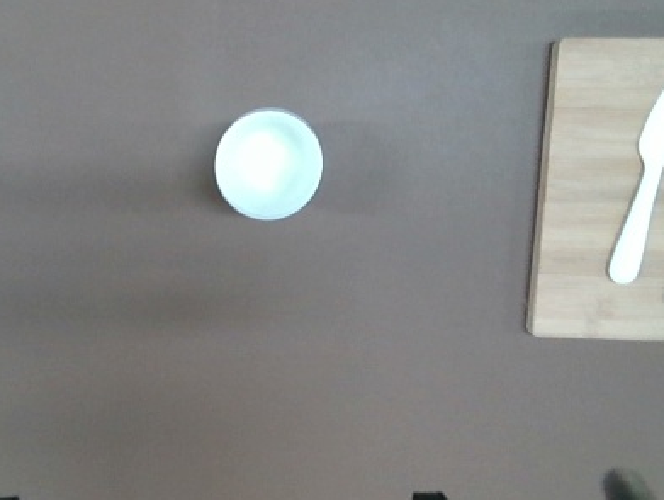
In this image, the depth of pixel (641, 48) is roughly 53.1 centimetres.
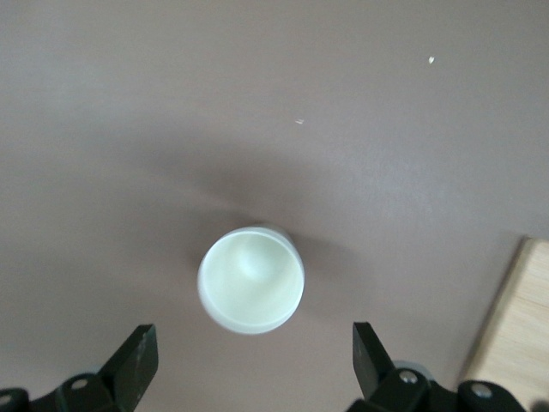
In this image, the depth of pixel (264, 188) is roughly 30.9 centimetres.
